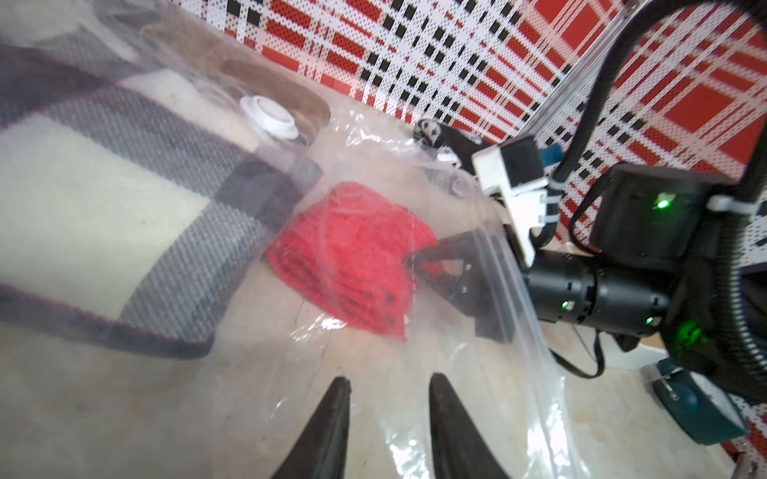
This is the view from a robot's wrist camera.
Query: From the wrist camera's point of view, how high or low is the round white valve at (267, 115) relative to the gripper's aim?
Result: 0.070 meters up
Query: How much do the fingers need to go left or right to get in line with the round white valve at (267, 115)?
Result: 0.106 meters to the left
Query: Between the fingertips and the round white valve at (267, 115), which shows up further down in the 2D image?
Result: the fingertips
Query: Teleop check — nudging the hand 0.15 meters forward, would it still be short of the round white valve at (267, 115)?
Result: yes
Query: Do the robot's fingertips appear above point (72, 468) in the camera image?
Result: yes
